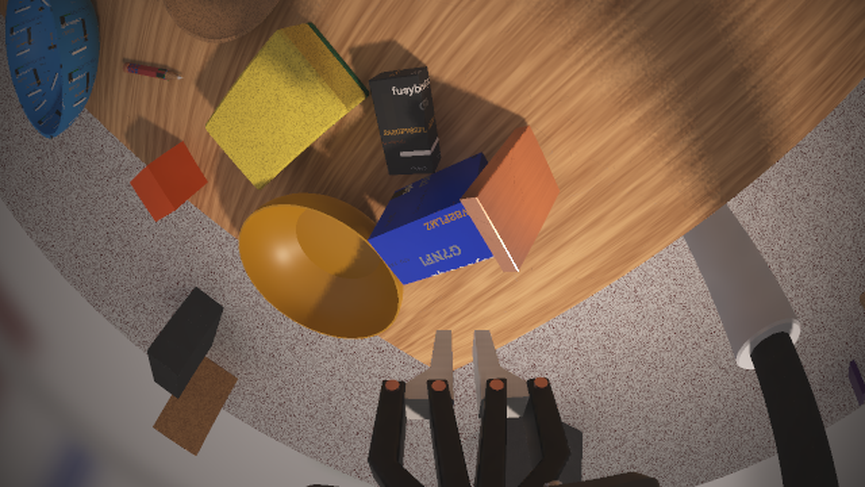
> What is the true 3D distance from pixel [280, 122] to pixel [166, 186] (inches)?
6
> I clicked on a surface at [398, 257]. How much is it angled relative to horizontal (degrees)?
0
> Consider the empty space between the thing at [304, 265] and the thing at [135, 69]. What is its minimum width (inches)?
6
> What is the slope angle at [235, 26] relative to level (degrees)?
29
